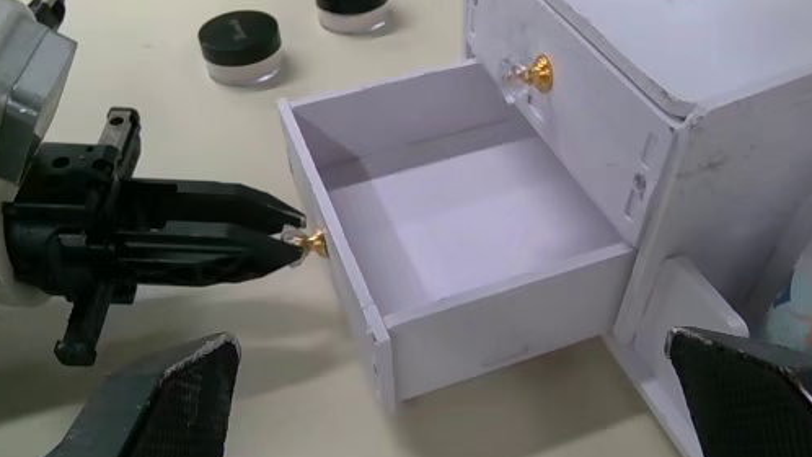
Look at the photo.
[INFO] true width of the round compact at column 240, row 41 (centimetres): 5
[INFO] camera depth of the gold knob at column 537, row 74 (centimetres): 25
[INFO] camera range to the round compact at column 240, row 41 (centimetres): 42
